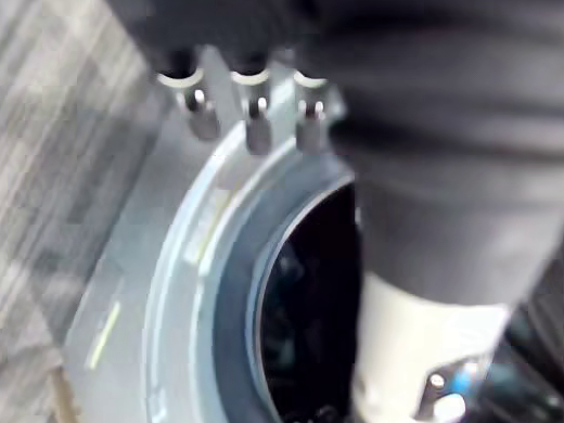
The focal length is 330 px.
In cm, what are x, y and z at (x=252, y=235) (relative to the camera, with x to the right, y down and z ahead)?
(-3.0, 2.5, 33.3)

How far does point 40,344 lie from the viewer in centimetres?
49.0

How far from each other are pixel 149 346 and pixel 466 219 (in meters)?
0.37

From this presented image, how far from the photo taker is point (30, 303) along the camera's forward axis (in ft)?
1.54

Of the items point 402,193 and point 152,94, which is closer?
point 402,193

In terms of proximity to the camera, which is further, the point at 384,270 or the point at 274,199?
the point at 274,199

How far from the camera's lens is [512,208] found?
67 mm

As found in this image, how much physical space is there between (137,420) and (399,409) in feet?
1.05

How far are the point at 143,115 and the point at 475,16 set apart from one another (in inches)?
20.57

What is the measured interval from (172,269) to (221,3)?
342 mm

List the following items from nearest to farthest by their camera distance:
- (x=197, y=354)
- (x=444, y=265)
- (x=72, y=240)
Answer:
(x=444, y=265) < (x=197, y=354) < (x=72, y=240)

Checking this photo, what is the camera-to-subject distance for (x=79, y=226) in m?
0.49

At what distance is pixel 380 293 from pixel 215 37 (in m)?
0.06

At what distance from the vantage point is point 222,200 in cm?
35.2

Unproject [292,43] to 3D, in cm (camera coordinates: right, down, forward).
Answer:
(0.2, -3.1, 6.2)

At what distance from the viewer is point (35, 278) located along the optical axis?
46.6 centimetres

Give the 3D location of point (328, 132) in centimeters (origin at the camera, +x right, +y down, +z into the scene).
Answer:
(0.9, -1.6, 6.5)

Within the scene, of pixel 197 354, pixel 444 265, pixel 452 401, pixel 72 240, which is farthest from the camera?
pixel 72 240

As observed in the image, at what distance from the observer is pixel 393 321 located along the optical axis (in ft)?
0.22

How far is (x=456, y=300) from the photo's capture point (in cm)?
5.8

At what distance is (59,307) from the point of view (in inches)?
19.46

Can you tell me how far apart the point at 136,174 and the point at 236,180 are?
24.8 centimetres

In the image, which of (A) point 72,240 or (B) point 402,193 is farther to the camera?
(A) point 72,240
